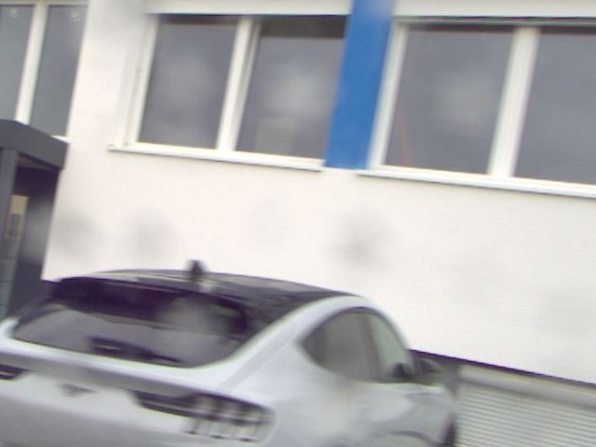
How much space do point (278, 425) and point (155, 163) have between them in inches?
242

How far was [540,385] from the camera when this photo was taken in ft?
26.9

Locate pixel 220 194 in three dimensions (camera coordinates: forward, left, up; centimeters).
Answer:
(922, 79, 28)

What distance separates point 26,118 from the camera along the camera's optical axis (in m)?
10.5

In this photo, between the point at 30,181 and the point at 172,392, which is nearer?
the point at 172,392

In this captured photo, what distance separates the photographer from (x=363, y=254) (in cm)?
871

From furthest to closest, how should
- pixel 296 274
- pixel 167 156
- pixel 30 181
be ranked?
1. pixel 30 181
2. pixel 167 156
3. pixel 296 274

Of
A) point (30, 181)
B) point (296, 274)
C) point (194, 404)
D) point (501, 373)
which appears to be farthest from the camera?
point (30, 181)

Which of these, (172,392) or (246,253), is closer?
(172,392)

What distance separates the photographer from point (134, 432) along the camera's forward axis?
3.55 meters

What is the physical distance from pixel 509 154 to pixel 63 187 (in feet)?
14.8

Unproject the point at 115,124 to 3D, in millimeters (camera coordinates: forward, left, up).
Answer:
(9732, 1944, 1037)

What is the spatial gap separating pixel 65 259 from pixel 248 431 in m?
6.57

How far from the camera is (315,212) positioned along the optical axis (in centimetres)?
889

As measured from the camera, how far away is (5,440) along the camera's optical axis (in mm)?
3748

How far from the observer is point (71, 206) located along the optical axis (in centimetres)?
975

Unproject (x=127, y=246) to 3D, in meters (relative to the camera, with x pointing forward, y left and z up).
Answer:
(9.48, 1.78, -0.21)

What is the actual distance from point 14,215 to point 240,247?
320cm

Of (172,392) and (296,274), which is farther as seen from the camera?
(296,274)

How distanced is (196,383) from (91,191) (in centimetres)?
648

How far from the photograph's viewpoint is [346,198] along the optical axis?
884cm

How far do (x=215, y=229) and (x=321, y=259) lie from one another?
3.68ft

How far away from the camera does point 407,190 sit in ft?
28.5
